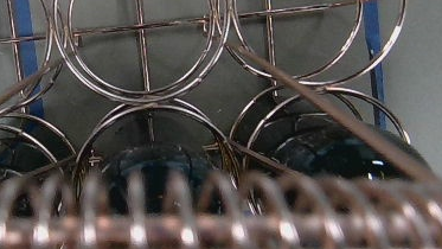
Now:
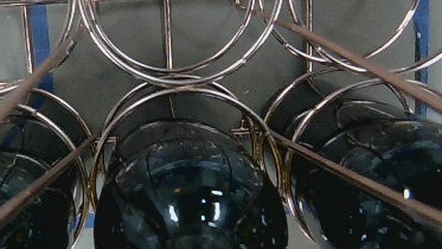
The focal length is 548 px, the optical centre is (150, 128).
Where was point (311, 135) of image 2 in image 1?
[267, 143]
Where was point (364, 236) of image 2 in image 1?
hidden
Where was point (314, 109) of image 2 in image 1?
[269, 120]
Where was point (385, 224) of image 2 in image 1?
hidden
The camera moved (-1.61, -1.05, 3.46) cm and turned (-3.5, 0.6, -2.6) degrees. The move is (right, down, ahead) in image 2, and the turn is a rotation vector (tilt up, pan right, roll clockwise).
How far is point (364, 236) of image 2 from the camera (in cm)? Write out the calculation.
Same point in image 1: hidden, so can't triangulate
Estimated depth ≈ 19.8 cm
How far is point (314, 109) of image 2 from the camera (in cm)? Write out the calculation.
Same point in image 1: (269, 120)
Lens distortion: small
With the camera's turn undone = (269, 120) rotated by (3.5, -0.6, 2.6) degrees = (264, 92)
Parallax in x = 264 - 314 = -50 px
Pixels from centre = 264 - 150 = 114 px
Depth = (focal length × move right - pixels from centre × move ahead) / parallax = (548 × (-1.61) - 114 × 3.46) / (-50) = (-882.28 - 394.44) / (-50) = -1276.72 / (-50) = 25.5 cm
